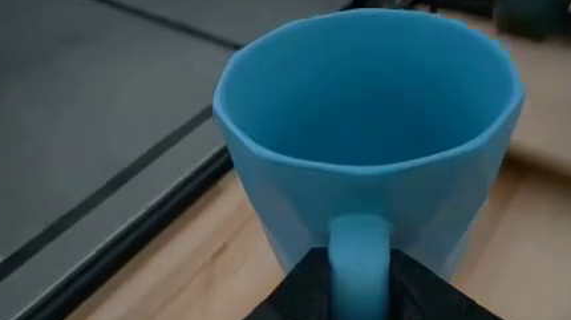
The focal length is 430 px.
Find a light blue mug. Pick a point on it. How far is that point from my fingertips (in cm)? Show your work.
Where the fingertips would meet: pixel (361, 273), depth ≈ 11.0 cm
Light blue mug: pixel (367, 105), depth ≈ 16.4 cm
Forward = object depth − fingertip depth = 16.4 − 11.0 = 5.4 cm
Right of the fingertips ≈ 0.7 cm
Down from the fingertips ≈ -5.4 cm
Total distance = √(forward² + right² + down²) = √(5.4² + 0.7² + (-5.4)²) = 7.7 cm
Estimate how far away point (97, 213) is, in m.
1.609
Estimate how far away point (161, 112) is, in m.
2.008
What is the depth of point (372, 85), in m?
0.159
